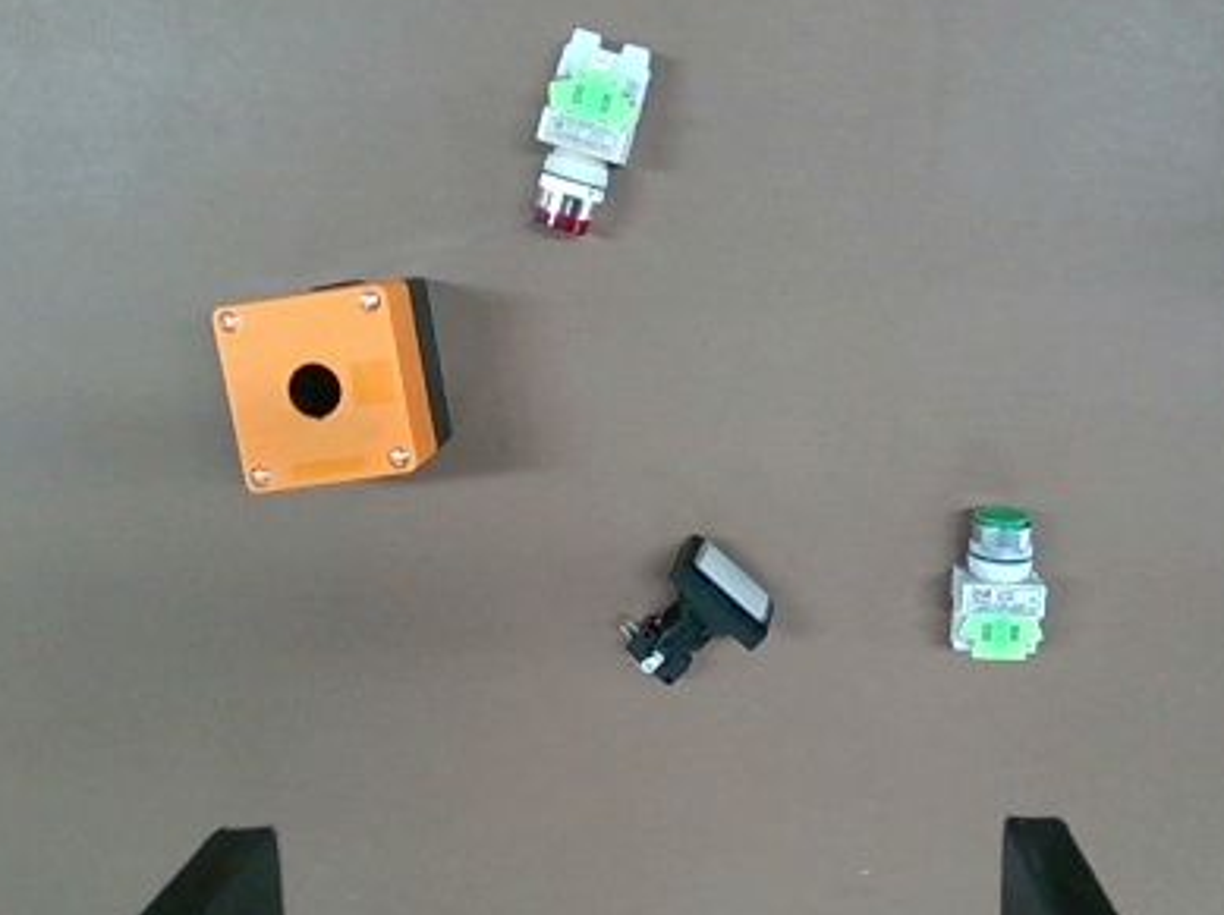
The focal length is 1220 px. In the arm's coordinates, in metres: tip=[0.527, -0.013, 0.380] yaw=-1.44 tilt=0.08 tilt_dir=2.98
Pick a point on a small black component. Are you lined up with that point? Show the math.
Small black component: at (722, 605)
Where the gripper would land: (723, 380)
Error right in the image ≈ -0.002 m
Error up in the image ≈ -0.094 m
Image right, in the arm's axes = (cos(yaw), sin(yaw)) = (cos(-1.44), sin(-1.44)) = (0.130, -0.991)
Image up, in the arm's axes = (-sin(yaw), cos(yaw)) = (0.991, 0.130)
Move = error right × image right + error up × image up = -0.002 × (0.130, -0.991) + (-0.094) × (0.991, 0.130) = (-0.093, -0.010) m
New position = tip + move = (0.527, -0.013) + (-0.093, -0.010) = (0.434, -0.023) m
Length of the move = √((-0.093)² + (-0.010)²) = 0.094 m
Lined up (within 0.02 m)? 0.094 ≥ 0.02, so no
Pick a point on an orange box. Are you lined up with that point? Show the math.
Orange box: at (328, 369)
Where the gripper would land: (723, 380)
Error right in the image ≈ -0.158 m
Error up in the image ≈ 0.017 m
Image right, in the arm's axes = (cos(yaw), sin(yaw)) = (cos(-1.44), sin(-1.44)) = (0.130, -0.991)
Image up, in the arm's axes = (-sin(yaw), cos(yaw)) = (0.991, 0.130)
Move = error right × image right + error up × image up = -0.158 × (0.130, -0.991) + 0.017 × (0.991, 0.130) = (-0.004, 0.159) m
New position = tip + move = (0.527, -0.013) + (-0.004, 0.159) = (0.523, 0.146) m
Length of the move = √((-0.004)² + 0.159²) = 0.159 m
Lined up (within 0.02 m)? 0.159 ≥ 0.02, so no
